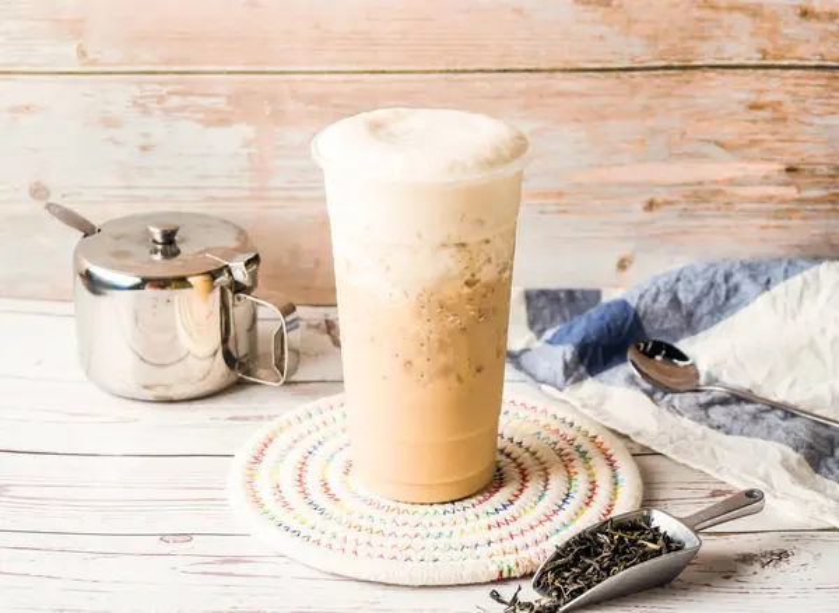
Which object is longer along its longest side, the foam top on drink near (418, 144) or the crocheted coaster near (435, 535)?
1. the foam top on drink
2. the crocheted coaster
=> 2
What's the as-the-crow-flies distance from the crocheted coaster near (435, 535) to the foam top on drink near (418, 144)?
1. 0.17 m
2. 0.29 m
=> 1
